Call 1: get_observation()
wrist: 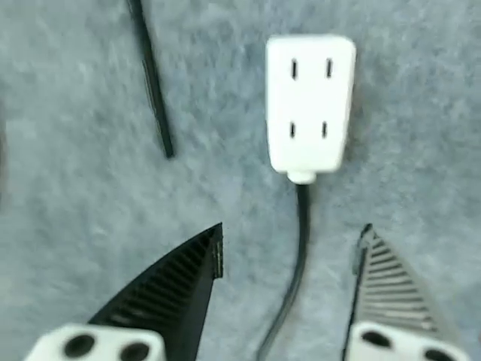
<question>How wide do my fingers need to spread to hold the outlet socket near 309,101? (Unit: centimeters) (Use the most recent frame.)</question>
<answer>around 3.0 cm</answer>
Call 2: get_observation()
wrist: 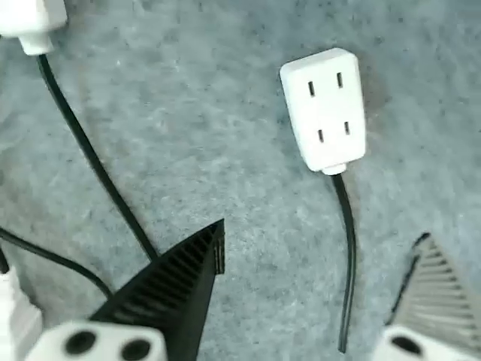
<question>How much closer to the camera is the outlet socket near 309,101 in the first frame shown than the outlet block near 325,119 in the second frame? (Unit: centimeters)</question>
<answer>2.6 cm</answer>
